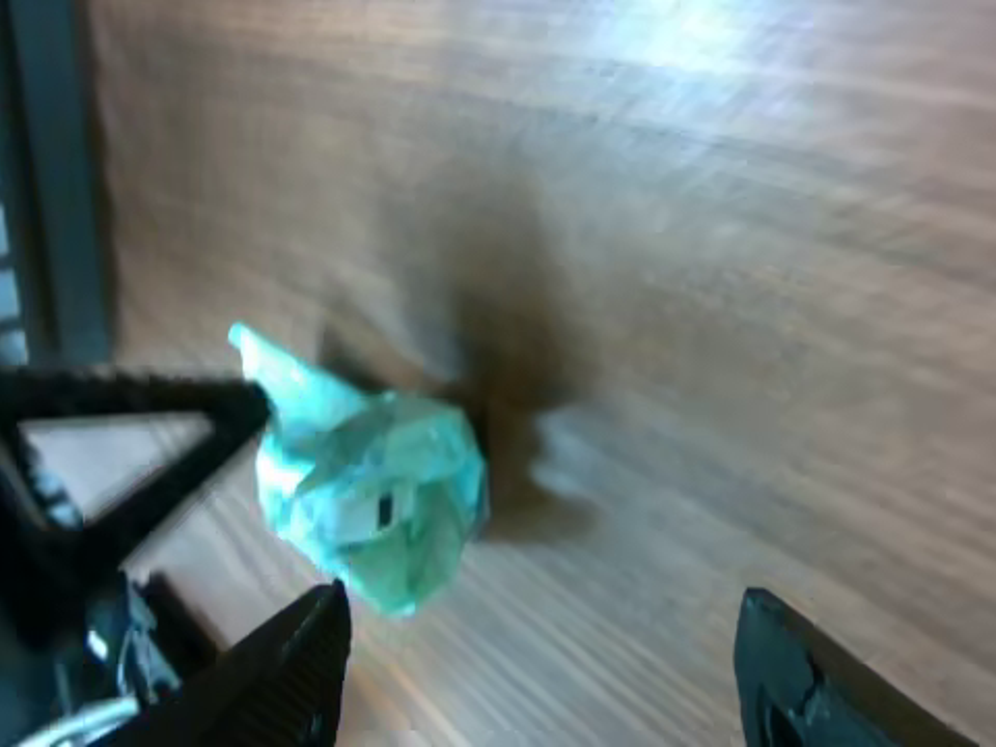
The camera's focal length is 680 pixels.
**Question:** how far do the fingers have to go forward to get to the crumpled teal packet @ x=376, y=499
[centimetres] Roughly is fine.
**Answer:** Looking down the gripper's axis, the fingertips are behind the crumpled teal packet @ x=376, y=499 by 9 cm.

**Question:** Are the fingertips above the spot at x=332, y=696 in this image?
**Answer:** Yes.

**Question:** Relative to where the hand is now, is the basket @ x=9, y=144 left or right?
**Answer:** The lateral correction needed for the basket @ x=9, y=144 is to the left.

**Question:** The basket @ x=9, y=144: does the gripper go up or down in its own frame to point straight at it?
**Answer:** To aim directly at the basket @ x=9, y=144, the end effector must shift, in its own frame, up.

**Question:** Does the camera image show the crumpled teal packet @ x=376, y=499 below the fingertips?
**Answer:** No.

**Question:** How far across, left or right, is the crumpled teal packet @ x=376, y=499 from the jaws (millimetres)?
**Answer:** To be in line with the crumpled teal packet @ x=376, y=499, the fingertips should slide 48 mm left.

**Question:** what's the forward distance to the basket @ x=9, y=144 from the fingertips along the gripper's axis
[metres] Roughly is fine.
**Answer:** Moving straight along its axis, the tool tip reaches the level of the basket @ x=9, y=144 after 0.29 m.

